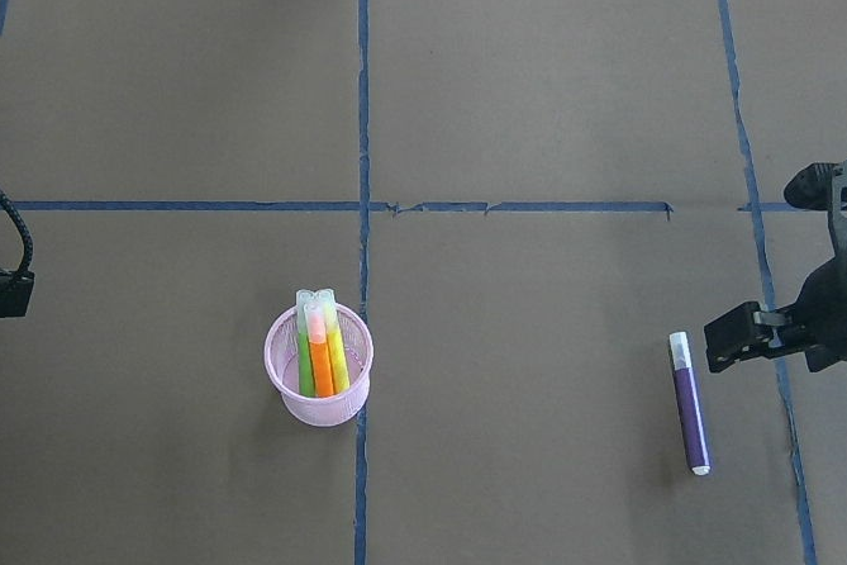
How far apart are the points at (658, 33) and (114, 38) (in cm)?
59.8
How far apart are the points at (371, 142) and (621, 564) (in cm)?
47.9
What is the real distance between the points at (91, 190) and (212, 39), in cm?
21.9
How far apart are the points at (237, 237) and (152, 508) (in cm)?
27.5
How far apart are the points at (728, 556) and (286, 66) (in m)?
0.66
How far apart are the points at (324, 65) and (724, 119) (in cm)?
43.0
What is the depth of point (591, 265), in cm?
87.9
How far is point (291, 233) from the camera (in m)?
0.89
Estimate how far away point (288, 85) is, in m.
0.94
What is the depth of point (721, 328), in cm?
68.0
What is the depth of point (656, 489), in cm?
79.8
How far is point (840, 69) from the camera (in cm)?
96.8
